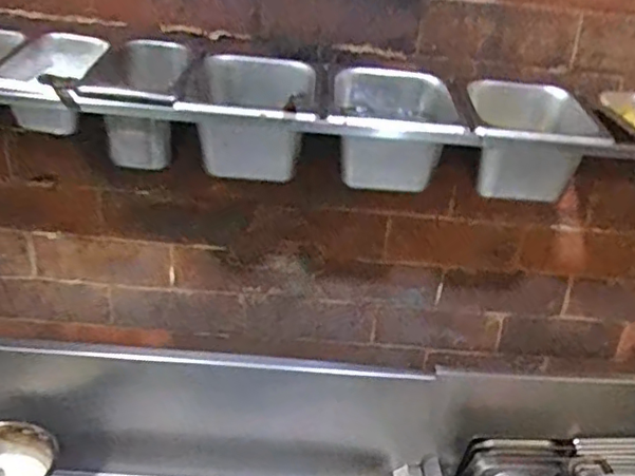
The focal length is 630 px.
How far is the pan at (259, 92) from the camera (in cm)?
75.3
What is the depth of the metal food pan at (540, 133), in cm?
77.2
